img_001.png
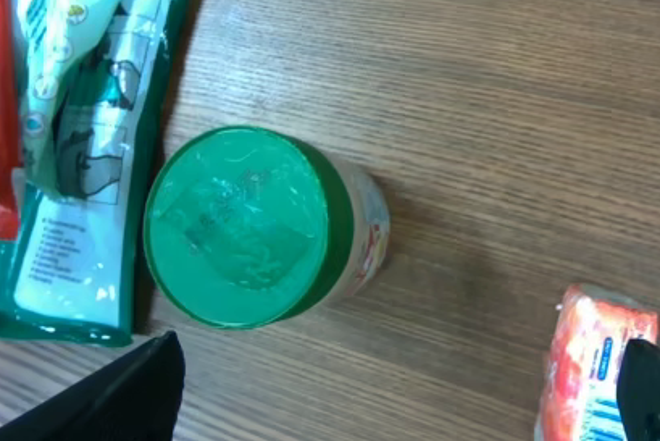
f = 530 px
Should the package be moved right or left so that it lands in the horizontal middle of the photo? left
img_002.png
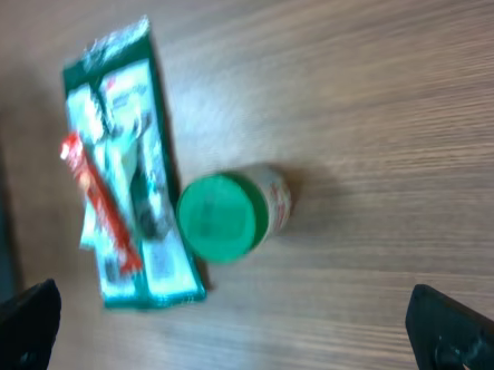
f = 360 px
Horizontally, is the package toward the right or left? left
